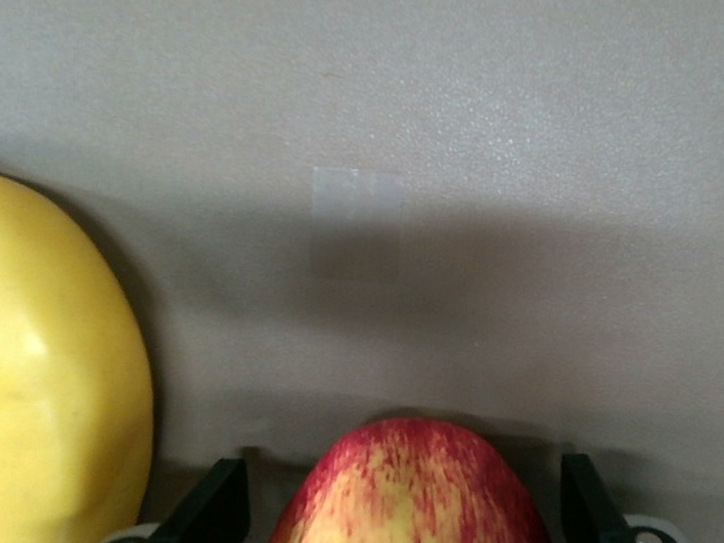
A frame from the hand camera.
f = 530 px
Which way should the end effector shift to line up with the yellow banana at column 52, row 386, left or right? left
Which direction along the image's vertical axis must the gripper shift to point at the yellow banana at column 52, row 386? up
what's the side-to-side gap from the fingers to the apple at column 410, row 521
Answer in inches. right: 0.2
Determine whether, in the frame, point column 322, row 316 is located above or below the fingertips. above
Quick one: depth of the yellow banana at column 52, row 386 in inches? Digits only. 4.6
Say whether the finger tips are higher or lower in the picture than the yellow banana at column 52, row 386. lower
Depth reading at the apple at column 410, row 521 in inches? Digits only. 3.9
